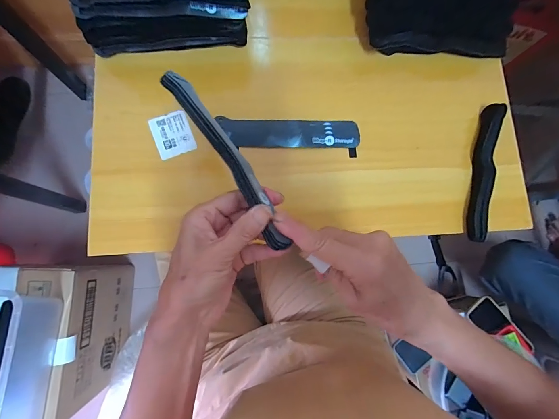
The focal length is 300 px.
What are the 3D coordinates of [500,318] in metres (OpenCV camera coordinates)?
(0.521, 0.257, 0.698)

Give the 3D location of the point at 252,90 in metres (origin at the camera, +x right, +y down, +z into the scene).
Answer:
(-0.038, -0.171, 0.424)

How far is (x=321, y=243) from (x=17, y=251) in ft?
3.036

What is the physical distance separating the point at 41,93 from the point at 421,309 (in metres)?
1.159

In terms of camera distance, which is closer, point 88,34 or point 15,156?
point 88,34

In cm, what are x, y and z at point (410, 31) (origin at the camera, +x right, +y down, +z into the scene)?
(18.0, -24.5, 40.6)

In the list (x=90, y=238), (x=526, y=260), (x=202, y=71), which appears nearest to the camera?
(x=90, y=238)

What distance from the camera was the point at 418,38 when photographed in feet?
1.351

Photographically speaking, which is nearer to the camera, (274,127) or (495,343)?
(495,343)

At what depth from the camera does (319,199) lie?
1.291ft

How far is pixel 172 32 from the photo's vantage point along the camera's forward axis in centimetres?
39.6

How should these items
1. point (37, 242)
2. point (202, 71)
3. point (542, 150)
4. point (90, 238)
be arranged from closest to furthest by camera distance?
point (90, 238) < point (202, 71) < point (37, 242) < point (542, 150)

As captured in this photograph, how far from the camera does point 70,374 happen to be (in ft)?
1.829

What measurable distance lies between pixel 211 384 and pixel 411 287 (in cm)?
29.8

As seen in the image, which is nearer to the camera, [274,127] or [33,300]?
[274,127]

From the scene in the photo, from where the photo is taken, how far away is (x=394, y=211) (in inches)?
16.24

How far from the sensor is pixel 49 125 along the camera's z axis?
913 millimetres

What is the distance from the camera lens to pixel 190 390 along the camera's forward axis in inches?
10.02

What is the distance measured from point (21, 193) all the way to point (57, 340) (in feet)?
1.094

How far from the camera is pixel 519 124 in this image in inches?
37.85

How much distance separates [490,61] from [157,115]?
0.506 m

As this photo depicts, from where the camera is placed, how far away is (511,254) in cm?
64.9

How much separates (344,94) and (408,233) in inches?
8.76
